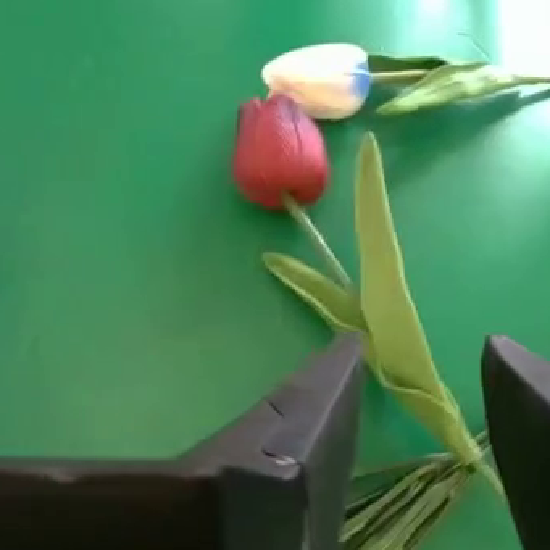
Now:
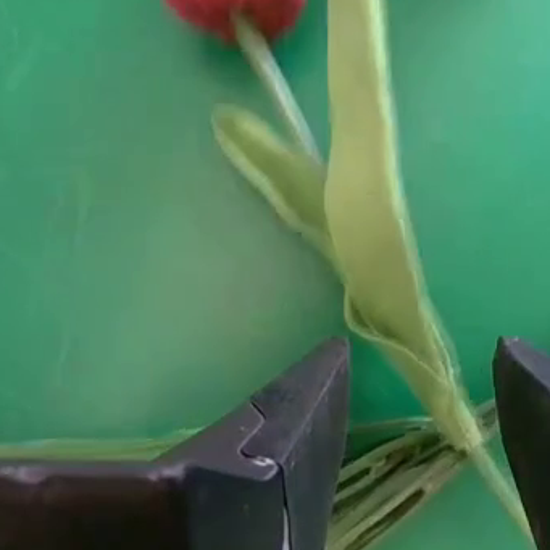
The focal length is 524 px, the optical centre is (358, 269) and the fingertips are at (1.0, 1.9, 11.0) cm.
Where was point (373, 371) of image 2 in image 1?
[398, 422]
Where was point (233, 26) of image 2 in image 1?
[285, 203]
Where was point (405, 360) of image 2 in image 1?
[422, 402]
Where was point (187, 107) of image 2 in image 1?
[244, 255]
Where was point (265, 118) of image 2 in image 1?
[299, 261]
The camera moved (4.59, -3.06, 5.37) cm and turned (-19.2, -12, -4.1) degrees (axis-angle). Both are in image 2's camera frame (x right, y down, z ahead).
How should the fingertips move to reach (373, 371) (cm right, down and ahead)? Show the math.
Match in image 1: (398, 422)
Lens distortion: small
Corrected for the turn = (398, 422) rotated by (19.2, 12, 4.1) degrees = (504, 250)
Shift in x = 504 - 373 = 131 px
Pixels from centre = 504 - 358 = 146 px
Depth = (focal length * move right - pixels from centre * move ahead) / shift = (524 * 4.59 - 146 * 5.37) / 131 = (2405.16 - 784.02) / 131 = 1621.14 / 131 = 12.4 cm
Right of the camera = (x - centre x) * depth / focal length = (373 - 358) * 12.4 / 524 = 0.4 cm
Down from the camera = (y - centre y) * depth / focal length = (371 - 269) * 12.4 / 524 = 2.4 cm
Offset = (right, down, depth) - fingertips = (0.4, 2.4, 12.4) - (1.0, 1.9, 11.0) = (-0.6, 0.5, 1.4) cm
Between the fingers? maybe
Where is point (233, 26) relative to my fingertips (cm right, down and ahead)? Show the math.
Match in image 1: (285, 203)
Lens distortion: small
Corrected for the turn = (285, 203) rotated by (19.2, 12, 4.1) degrees = (407, 8)
Shift in x = 407 - 233 = 174 px
Pixels from centre = 407 - 358 = 49 px
Depth = (focal length * move right - pixels from centre * move ahead) / shift = (524 * 4.59 - 49 * 5.37) / 174 = (2405.16 - 263.13) / 174 = 2142.03 / 174 = 12.3 cm
Right of the camera = (x - centre x) * depth / focal length = (233 - 358) * 12.3 / 524 = -2.9 cm
Down from the camera = (y - centre y) * depth / focal length = (26 - 269) * 12.3 / 524 = -5.7 cm
Offset = (right, down, depth) - fingertips = (-2.9, -5.7, 12.3) - (1.0, 1.9, 11.0) = (-3.9, -7.6, 1.3) cm
Between the fingers? no
